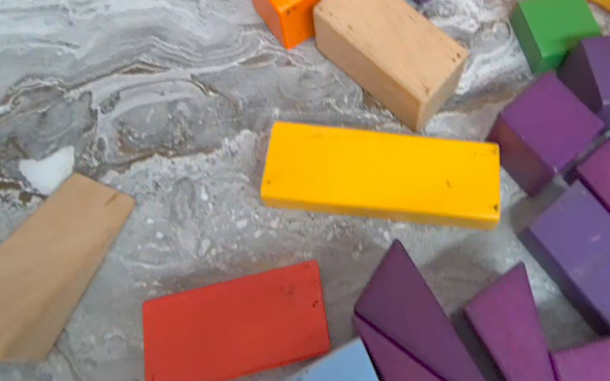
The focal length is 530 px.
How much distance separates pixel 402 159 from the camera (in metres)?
0.202

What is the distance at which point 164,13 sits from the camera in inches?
9.82

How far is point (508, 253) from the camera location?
20.3 centimetres

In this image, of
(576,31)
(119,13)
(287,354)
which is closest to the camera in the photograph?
(287,354)

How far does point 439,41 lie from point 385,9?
2.5cm

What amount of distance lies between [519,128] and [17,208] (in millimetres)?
195

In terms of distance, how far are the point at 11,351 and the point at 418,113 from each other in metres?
0.154

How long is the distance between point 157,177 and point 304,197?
64 mm

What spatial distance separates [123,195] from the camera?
22.4 cm

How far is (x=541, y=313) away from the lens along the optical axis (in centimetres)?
19.6

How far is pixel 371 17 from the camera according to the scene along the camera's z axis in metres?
0.205

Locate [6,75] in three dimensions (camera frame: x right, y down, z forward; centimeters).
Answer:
(-12.7, -4.9, 24.8)

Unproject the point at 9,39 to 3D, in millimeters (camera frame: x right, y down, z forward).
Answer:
(-130, -65, 253)

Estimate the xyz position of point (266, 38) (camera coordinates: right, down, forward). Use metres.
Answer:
(-0.016, -0.066, 0.241)

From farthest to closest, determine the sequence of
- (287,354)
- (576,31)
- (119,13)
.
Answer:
(119,13) → (576,31) → (287,354)

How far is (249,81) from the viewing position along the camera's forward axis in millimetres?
235

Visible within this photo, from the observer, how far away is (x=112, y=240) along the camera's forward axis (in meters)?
0.219

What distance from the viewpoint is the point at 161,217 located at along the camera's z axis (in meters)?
0.222

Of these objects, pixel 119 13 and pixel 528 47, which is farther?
pixel 119 13

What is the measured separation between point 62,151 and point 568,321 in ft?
0.687

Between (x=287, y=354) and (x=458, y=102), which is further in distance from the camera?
(x=458, y=102)

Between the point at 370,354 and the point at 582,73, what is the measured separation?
13.0cm

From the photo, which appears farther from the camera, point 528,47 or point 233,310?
point 528,47
